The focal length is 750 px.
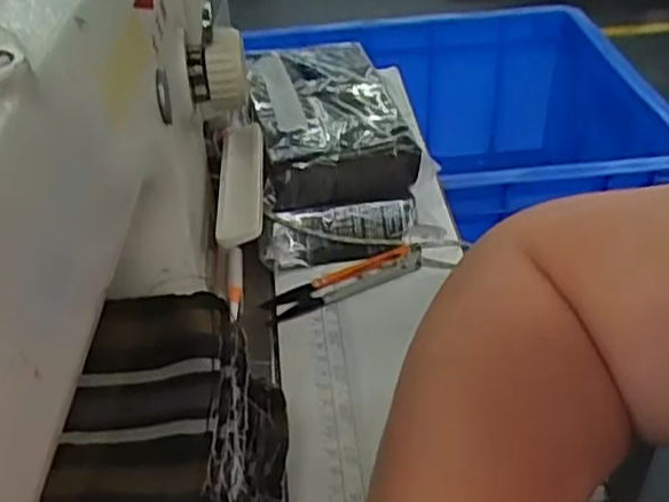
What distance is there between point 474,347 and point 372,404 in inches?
3.77

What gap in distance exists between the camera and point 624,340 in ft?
1.005

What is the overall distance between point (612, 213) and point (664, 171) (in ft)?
1.088

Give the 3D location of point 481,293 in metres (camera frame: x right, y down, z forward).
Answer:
(0.060, 0.018, 0.308)

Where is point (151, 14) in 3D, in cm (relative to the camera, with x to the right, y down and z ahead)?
(-7.8, -10.1, 31.9)

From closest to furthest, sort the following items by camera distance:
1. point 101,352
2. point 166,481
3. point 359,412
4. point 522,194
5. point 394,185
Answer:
point 166,481 < point 101,352 < point 359,412 < point 394,185 < point 522,194

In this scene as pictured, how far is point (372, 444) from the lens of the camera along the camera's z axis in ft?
1.172

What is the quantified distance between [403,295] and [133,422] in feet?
0.627

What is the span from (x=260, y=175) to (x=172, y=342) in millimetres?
127

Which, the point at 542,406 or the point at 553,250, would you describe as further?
the point at 553,250

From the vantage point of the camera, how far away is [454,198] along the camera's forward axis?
2.032 feet

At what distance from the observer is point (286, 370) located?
0.395 meters

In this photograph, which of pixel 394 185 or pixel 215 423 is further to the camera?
pixel 394 185

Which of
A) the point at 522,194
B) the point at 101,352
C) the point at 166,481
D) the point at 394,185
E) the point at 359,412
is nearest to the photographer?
the point at 166,481

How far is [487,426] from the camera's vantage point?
27.7cm

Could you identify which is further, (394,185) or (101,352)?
(394,185)

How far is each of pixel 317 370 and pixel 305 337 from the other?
28 mm

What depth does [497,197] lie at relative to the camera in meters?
0.622

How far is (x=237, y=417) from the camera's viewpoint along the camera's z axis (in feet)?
0.942

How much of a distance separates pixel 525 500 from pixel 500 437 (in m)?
0.023

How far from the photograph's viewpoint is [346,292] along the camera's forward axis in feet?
1.404

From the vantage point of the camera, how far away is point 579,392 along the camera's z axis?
28.2 cm

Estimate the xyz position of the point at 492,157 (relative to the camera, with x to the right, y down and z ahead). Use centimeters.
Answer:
(19.5, -11.6, 93.0)
